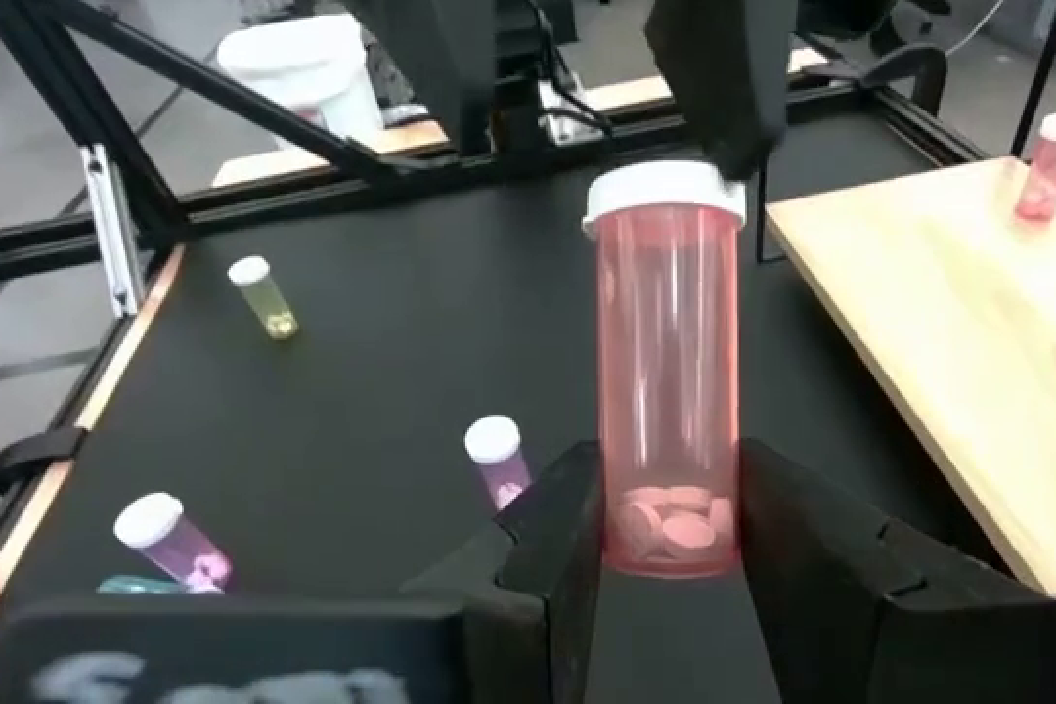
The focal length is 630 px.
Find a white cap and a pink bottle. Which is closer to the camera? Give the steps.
White cap: pixel (151, 517), depth ≈ 30.0 cm
Pink bottle: pixel (663, 221), depth ≈ 10.3 cm
Depths: 10.3 < 30.0
Closer: pink bottle
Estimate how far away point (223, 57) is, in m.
2.05
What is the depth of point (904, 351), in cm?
34.5
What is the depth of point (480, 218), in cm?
58.4
